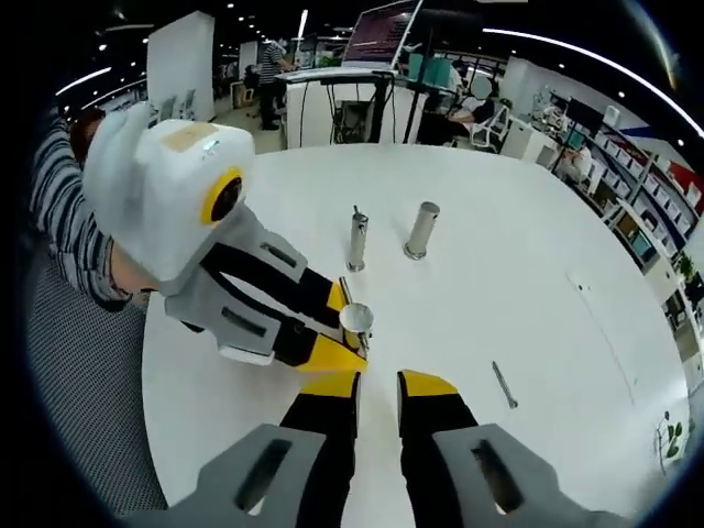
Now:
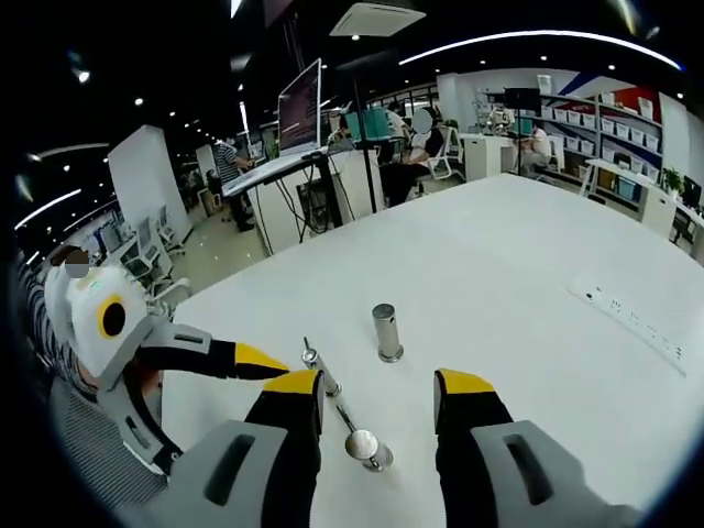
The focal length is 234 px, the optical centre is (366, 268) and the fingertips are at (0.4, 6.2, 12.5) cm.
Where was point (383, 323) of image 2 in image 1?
[426, 217]
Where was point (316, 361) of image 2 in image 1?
[365, 225]
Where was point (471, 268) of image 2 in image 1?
[491, 219]
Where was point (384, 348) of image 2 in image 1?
[411, 244]
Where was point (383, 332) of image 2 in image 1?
[421, 226]
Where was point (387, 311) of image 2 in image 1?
[433, 209]
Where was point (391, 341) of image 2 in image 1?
[421, 239]
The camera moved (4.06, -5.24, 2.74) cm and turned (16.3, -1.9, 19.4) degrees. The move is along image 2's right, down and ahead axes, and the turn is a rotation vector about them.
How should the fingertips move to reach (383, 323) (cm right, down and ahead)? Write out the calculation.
Same point in image 1: (426, 217)
Lens distortion: too large to triangulate
Depth by eye ≈ 19.3 cm
Right of the camera = (x - centre x) · depth / focal length = (383 - 366) · 19.3 / 234 = 1.4 cm
Down from the camera = (y - centre y) · depth / focal length = (323 - 268) · 19.3 / 234 = 4.5 cm
Offset = (right, down, depth) - fingertips = (1.4, 4.5, 19.3) - (0.4, 6.2, 12.5) = (1.0, -1.7, 6.8) cm
Between the fingers? no
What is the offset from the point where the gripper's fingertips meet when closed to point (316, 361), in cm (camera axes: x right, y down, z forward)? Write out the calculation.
Same point in image 1: (365, 225)
Lens distortion: too large to triangulate
Depth by eye ≈ 16.6 cm
Right of the camera ≈ -3.8 cm
Down from the camera ≈ 7.1 cm
Offset = (right, down, depth) - fingertips = (-3.8, 7.1, 16.6) - (0.4, 6.2, 12.5) = (-4.2, 0.9, 4.1) cm
Between the fingers? no
